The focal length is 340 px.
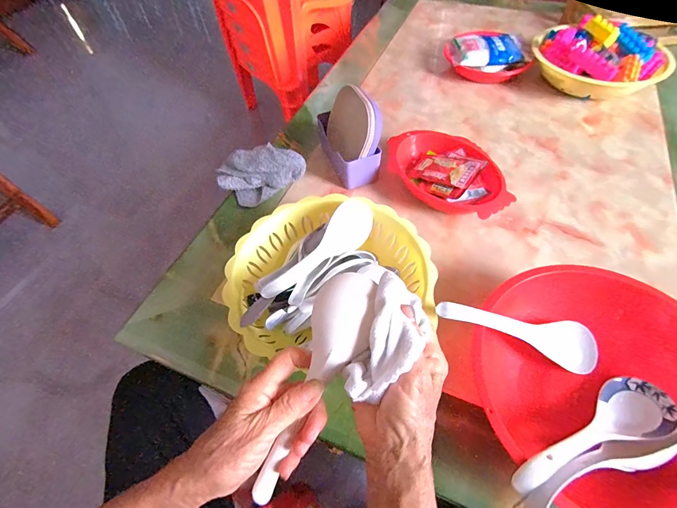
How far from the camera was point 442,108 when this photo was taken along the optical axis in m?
0.71

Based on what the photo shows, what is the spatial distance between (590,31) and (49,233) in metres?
1.71

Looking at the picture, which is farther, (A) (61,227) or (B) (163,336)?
(A) (61,227)

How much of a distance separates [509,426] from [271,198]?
457 millimetres

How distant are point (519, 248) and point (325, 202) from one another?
0.29 m

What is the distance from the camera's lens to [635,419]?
35.1 centimetres

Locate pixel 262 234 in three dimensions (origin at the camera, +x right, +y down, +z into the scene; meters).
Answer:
(-0.104, -0.026, 0.467)

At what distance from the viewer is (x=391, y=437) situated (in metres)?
0.24

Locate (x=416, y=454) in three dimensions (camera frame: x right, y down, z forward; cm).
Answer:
(5.5, 14.0, 23.7)

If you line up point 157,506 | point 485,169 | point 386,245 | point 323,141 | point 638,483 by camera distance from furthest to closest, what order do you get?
point 323,141, point 485,169, point 386,245, point 638,483, point 157,506

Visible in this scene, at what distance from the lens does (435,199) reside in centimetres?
52.9

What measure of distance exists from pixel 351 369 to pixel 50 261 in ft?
4.76

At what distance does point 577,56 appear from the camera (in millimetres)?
653

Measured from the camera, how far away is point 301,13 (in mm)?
1047

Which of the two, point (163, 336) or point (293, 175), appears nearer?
point (163, 336)

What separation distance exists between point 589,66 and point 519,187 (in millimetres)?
309

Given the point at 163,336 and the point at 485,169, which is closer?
the point at 163,336

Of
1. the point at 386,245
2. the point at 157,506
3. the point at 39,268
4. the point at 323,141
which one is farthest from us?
the point at 39,268

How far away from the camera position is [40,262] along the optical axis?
1240 mm

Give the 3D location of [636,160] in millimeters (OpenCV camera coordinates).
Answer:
(518, -162, 591)

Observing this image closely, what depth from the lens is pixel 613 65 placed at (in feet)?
2.08

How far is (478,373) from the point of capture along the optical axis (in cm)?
33.1

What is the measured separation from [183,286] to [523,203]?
1.770ft
